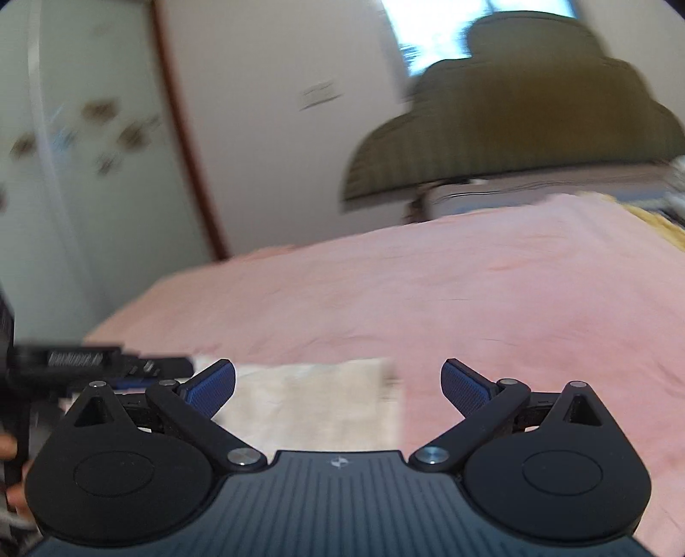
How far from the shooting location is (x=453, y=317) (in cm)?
31.9

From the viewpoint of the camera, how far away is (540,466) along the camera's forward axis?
0.047 metres

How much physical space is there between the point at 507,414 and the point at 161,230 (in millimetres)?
1575

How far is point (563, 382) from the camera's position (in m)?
0.191

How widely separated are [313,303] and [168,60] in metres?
1.776

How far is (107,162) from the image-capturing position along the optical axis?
39.60 inches

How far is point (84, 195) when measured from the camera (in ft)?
2.974

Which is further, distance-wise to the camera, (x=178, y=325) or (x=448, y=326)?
(x=178, y=325)

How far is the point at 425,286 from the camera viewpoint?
1.306 ft

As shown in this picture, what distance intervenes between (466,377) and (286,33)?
1636mm

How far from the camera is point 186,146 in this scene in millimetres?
1436

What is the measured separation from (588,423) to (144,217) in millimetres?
1550

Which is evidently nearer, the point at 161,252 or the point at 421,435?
the point at 421,435

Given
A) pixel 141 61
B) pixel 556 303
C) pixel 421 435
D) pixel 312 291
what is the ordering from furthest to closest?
pixel 141 61, pixel 312 291, pixel 556 303, pixel 421 435

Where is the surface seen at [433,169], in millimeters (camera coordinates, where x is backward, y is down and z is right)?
(-1225, -511, 379)

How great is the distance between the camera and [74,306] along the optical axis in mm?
850

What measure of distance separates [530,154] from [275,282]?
116.9 cm

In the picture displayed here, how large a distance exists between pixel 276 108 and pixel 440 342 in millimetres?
1430

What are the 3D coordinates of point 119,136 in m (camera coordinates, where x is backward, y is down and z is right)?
(-1.050, -0.701, -1.006)

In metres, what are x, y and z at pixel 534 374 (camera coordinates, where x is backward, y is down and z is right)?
(-0.211, 0.064, 0.149)

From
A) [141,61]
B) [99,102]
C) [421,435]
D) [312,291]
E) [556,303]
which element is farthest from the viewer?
[141,61]

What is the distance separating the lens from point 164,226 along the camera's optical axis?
1.341 m

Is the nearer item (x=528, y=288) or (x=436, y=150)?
(x=528, y=288)
